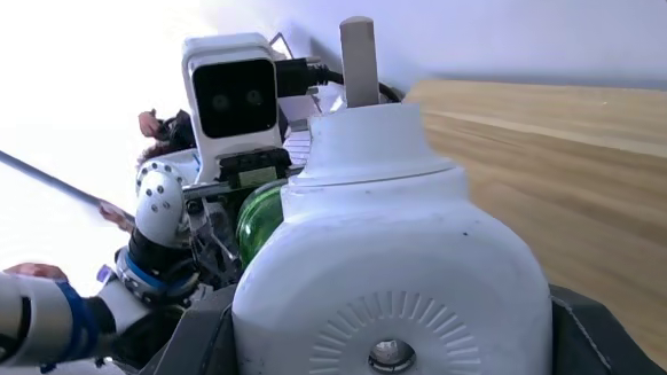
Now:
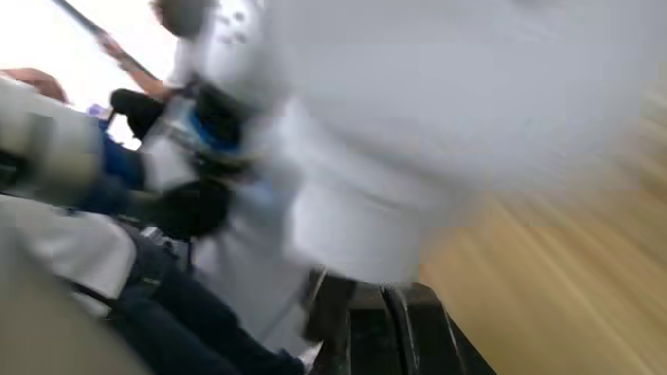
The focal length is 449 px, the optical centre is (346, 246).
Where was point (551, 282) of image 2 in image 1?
hidden
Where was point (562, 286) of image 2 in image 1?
hidden
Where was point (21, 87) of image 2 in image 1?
[10, 284]
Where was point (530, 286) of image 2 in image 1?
hidden
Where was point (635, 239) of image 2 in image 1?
[594, 270]
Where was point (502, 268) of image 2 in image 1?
hidden
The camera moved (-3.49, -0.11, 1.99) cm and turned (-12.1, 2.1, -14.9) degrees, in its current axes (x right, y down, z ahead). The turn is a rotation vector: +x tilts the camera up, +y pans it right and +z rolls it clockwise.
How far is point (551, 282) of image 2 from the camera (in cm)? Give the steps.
Same point in image 1: hidden, so can't triangulate
Depth ≈ 32.0 cm
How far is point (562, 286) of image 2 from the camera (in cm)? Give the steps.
Same point in image 1: hidden, so can't triangulate
Depth ≈ 31.5 cm
